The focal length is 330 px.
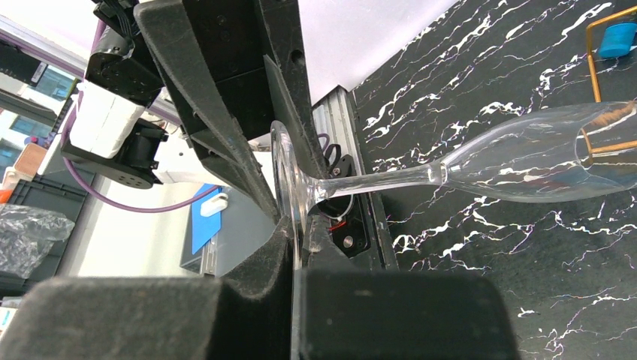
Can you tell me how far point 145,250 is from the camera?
7.031 feet

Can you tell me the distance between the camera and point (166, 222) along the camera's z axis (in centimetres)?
233.9

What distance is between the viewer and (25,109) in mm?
2423

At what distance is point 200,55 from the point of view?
16.0 centimetres

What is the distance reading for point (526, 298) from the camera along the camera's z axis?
33.8 cm

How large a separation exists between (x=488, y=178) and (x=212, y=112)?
5.65 inches

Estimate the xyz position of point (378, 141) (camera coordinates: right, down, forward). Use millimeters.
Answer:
(107, -76, 589)

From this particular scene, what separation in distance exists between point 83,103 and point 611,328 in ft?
1.798

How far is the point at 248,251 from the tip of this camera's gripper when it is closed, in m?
0.654

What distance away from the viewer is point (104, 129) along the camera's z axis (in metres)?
0.374

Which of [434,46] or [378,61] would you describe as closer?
[434,46]

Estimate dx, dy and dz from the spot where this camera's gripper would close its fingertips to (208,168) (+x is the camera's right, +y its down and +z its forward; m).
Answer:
(-0.064, -0.027, 0.063)

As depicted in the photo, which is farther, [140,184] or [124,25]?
[140,184]

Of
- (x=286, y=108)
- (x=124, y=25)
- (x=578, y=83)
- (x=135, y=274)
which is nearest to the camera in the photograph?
(x=286, y=108)

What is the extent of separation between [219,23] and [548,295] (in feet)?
1.248

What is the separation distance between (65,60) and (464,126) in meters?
0.722

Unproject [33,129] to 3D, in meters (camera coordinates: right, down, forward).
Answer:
(-2.119, -0.401, 2.388)

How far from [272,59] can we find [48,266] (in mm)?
2179

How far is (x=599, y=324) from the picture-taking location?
0.292 meters

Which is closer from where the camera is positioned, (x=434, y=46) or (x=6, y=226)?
(x=434, y=46)

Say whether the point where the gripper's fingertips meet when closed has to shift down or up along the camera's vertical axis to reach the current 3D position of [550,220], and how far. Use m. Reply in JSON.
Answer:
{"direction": "down", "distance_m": 0.022}

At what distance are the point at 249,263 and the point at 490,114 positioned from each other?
45.6cm

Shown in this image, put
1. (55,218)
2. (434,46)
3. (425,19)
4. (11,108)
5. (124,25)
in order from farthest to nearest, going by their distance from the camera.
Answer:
(11,108)
(55,218)
(425,19)
(434,46)
(124,25)

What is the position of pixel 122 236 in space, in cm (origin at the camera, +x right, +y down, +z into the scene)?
(-127.4, 34.7, 209.8)

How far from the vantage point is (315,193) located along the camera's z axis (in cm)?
14.9

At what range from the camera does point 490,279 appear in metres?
0.370

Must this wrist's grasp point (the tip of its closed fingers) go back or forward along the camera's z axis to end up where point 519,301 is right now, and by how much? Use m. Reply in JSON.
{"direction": "forward", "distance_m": 0.193}
